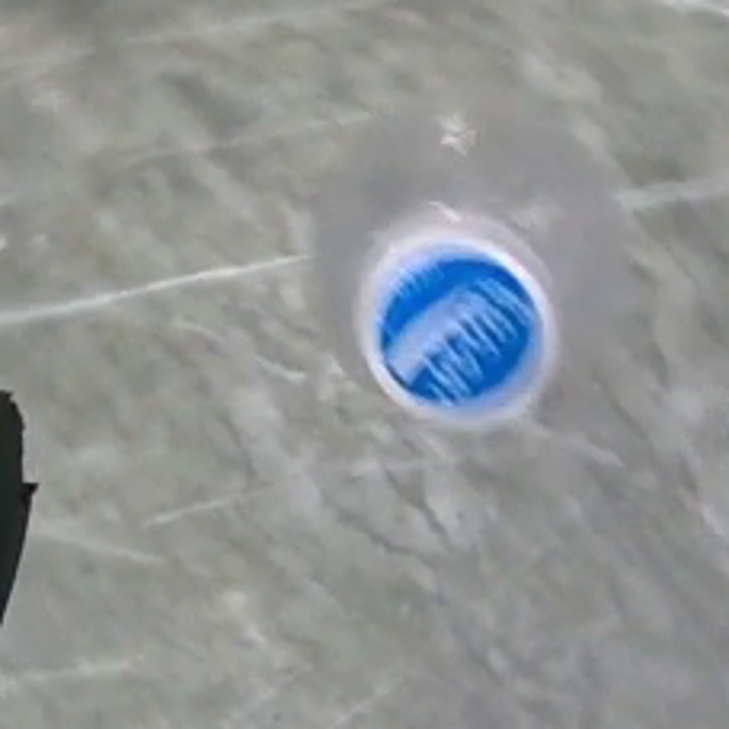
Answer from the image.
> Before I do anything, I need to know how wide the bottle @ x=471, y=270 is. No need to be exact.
0.10 meters
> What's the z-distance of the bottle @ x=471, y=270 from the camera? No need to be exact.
0.40 meters
